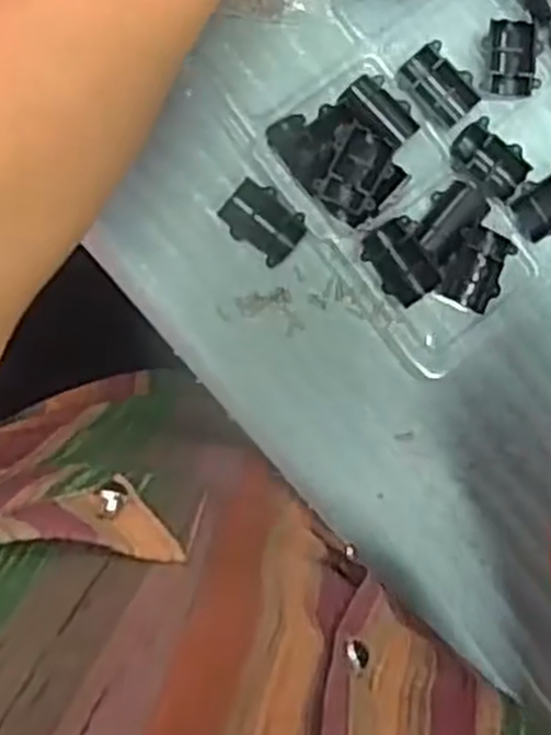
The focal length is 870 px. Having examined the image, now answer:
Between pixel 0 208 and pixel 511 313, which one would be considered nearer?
pixel 0 208

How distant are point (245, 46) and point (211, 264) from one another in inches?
4.12

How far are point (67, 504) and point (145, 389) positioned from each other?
0.245m

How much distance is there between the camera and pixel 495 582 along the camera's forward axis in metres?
0.435

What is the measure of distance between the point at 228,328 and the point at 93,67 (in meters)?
0.156

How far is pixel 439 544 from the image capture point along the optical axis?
1.423ft

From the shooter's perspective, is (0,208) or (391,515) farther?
(391,515)

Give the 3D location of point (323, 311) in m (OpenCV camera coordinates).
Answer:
(0.024, -0.028, 0.417)

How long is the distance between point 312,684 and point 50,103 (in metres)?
0.197

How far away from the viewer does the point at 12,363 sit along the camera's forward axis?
20.84 inches

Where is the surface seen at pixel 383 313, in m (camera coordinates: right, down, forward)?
(0.052, -0.027, 0.415)

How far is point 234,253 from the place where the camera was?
1.353 ft

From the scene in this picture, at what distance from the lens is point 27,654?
0.230m

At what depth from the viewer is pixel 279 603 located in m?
0.301

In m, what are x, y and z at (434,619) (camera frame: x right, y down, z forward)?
(0.077, 0.114, 0.434)

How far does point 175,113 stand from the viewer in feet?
1.325

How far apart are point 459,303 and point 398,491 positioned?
9.4cm

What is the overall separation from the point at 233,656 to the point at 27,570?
0.061m

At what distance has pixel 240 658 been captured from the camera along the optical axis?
0.883ft

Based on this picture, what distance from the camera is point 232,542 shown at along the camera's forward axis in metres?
0.310
